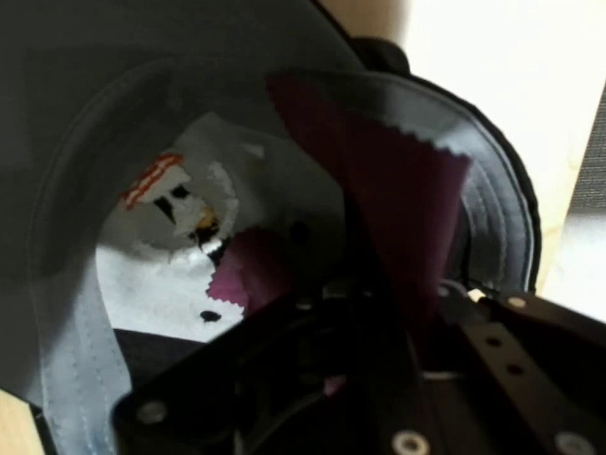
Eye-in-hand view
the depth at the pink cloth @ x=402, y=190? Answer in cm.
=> 12.3 cm
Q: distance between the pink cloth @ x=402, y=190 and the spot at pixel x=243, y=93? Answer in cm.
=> 7.2 cm
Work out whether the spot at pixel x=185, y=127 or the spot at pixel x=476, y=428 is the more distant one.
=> the spot at pixel x=185, y=127
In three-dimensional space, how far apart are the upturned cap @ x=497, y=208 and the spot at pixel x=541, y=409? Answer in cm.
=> 12.2 cm
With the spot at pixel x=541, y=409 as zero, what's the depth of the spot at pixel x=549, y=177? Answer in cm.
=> 13.7 cm
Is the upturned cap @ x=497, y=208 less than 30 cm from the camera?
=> yep
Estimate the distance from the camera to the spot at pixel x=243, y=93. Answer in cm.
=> 16.3 cm
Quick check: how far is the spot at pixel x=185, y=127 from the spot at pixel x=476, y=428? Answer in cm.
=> 14.1 cm
